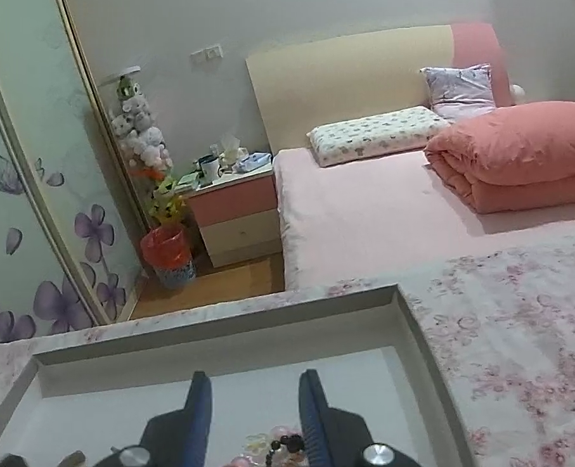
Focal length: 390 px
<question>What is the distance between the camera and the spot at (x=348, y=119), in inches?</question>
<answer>roughly 81.3in</answer>
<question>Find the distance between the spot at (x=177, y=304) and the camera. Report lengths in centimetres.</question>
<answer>roughly 186.9cm</answer>
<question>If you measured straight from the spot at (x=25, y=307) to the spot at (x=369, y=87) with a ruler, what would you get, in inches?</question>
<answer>roughly 76.4in</answer>
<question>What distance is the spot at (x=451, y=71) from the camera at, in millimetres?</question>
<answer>roughly 1870mm</answer>
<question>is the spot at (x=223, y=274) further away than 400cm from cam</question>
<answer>no</answer>
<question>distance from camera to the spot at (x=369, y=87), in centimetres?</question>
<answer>roughly 200.3cm</answer>
